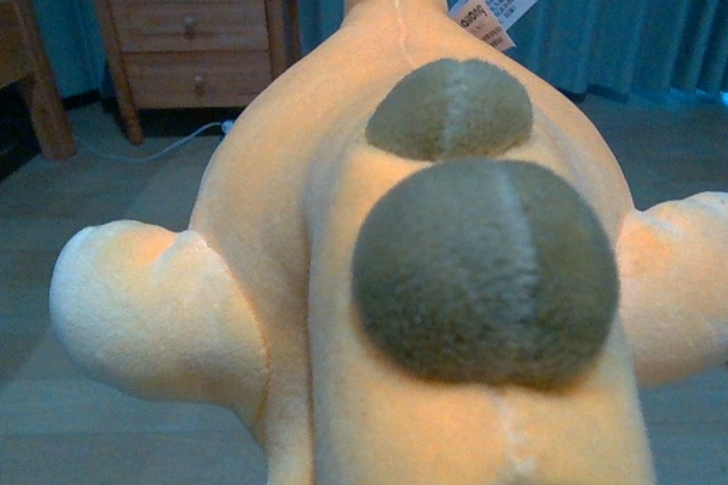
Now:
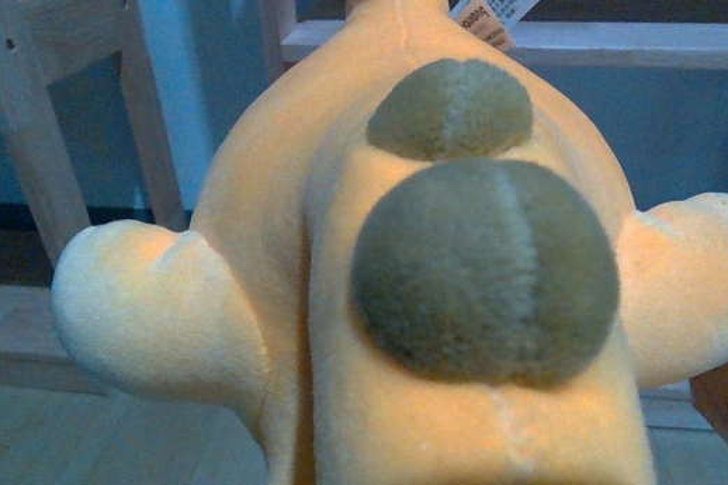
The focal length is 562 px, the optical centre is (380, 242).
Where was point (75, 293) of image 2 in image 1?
[74, 293]
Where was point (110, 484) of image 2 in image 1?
out of view
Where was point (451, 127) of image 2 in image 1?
moved
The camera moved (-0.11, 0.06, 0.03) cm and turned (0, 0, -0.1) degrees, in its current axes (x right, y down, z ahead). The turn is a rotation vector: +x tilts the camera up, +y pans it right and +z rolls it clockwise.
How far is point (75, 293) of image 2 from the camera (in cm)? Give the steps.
In image 1: (74, 293)
Lens distortion: small
With the camera's turn undone = (74, 293) rotated by (0, 0, 0.1) degrees = (74, 292)
Shift in x = 74 − 75 = -1 px, too small to triangulate
Estimated depth ≈ 12.1 cm
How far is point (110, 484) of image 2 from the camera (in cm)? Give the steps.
In image 1: out of view, so can't triangulate
Estimated depth ≈ 68.2 cm
